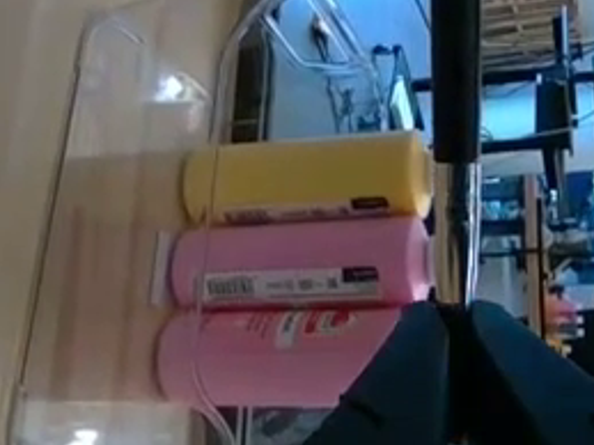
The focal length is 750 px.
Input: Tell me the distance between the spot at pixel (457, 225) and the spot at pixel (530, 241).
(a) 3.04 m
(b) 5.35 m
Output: a
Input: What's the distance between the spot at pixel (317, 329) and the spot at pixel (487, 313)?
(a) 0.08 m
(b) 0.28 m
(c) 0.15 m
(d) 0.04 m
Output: b
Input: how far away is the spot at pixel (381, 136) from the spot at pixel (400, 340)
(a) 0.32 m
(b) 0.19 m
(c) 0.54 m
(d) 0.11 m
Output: a
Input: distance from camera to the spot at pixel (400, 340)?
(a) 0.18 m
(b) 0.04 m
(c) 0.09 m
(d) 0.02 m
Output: c
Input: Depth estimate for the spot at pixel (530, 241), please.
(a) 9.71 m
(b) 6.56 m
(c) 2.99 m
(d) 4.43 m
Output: c
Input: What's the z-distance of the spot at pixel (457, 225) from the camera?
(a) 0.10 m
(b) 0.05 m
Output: a
